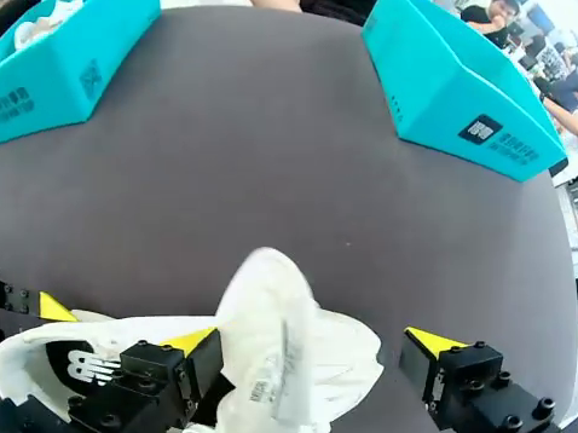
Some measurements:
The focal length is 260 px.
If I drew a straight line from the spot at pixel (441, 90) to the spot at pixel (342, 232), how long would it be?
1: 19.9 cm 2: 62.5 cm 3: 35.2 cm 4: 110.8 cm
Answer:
1
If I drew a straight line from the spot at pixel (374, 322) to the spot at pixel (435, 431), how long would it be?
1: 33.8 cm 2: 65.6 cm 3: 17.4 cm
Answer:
3
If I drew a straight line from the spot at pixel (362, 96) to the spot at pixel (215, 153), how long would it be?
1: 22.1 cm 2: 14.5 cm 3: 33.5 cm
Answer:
1
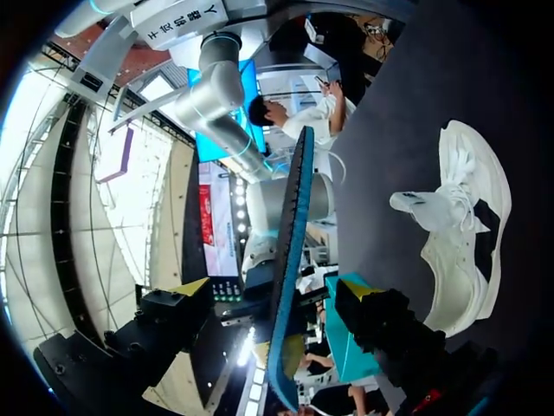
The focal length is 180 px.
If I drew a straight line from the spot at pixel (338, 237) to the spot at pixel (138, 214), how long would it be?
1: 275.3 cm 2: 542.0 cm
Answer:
2
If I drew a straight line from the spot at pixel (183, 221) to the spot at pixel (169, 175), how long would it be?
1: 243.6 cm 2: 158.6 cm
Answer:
2
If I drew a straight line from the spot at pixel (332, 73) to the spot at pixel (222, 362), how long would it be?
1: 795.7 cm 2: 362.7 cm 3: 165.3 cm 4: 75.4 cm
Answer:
1
